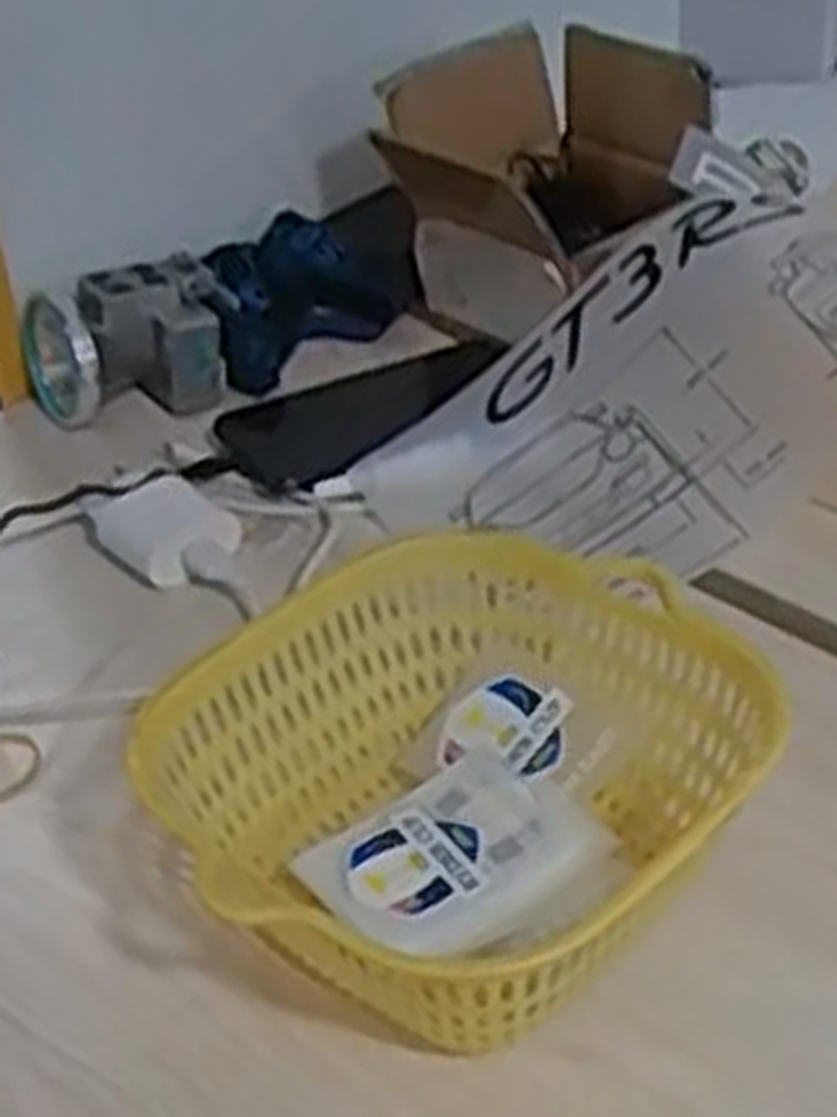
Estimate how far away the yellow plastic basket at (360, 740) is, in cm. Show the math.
Edges: (647, 565), (280, 961)
Physical span ≈ 15.7 cm
Apparent span = sqrt((647 - 280)^2 + (961 - 565)^2) = 540 px
Focal length ≈ 1700 px
Distance = focal length * physical span / apparent span = 1700 * 15.7 / 540 = 49.4 cm
